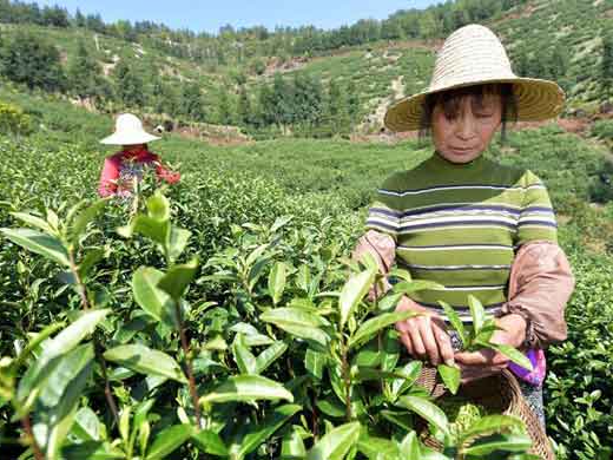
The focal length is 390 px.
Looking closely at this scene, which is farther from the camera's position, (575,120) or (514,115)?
(575,120)

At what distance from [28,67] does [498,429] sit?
6027 centimetres

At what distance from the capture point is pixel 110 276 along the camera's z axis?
68.0 inches

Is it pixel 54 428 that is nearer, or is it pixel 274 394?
pixel 54 428

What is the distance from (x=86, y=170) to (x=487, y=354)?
550 centimetres

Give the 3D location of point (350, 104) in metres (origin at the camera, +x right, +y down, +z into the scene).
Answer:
(5.91, -16.83, 52.16)

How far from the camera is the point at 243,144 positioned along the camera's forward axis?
1513 inches

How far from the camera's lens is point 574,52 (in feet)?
161

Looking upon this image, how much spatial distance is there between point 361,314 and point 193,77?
8679cm

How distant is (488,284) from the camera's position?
4.82 feet

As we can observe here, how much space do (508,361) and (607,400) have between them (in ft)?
5.18

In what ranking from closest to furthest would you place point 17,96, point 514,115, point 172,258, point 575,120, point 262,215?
point 172,258 < point 514,115 < point 262,215 < point 575,120 < point 17,96

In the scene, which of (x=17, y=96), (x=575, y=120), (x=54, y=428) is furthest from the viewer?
(x=17, y=96)

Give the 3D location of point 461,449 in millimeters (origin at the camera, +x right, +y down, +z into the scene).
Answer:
(270, 382, 680)

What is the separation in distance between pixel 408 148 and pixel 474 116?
85.5 feet

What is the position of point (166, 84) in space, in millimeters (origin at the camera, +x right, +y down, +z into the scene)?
(-22453, -23405, 62222)

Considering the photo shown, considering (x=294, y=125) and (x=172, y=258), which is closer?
(x=172, y=258)

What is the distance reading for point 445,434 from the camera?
724 mm

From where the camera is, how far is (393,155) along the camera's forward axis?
23165 millimetres

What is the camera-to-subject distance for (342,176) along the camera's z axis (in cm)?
1716

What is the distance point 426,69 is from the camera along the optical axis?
6571 centimetres

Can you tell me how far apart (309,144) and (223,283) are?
99.5ft

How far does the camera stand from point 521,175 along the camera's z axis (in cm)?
153
